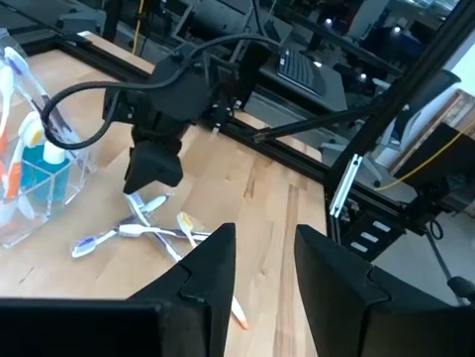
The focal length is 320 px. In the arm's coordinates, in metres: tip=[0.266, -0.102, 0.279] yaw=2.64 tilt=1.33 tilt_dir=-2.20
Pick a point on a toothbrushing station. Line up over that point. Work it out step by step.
Toothbrushing station: at (15, 199)
Where the gripper would land: below the picture
Error right in the picture ≈ -0.154 m
Error up in the picture ≈ 0.177 m
Picture right, in the arm's axes = (cos(yaw), sin(yaw)) = (cos(2.64), sin(2.64)) = (-0.877, 0.481)
Picture up, in the arm's axes = (-sin(yaw), cos(yaw)) = (-0.481, -0.877)
Move = error right · picture right + error up · picture up = -0.154 · (-0.877, 0.481) + 0.177 · (-0.481, -0.877) = (0.050, -0.229) m
Target = tip + move = (0.266, -0.102) + (0.050, -0.229) = (0.316, -0.331) m
Length of the move = √(0.050² + (-0.229)²) = 0.234 m
Lined up to begin with (within 0.02 m)? 0.234 ≥ 0.02, so no
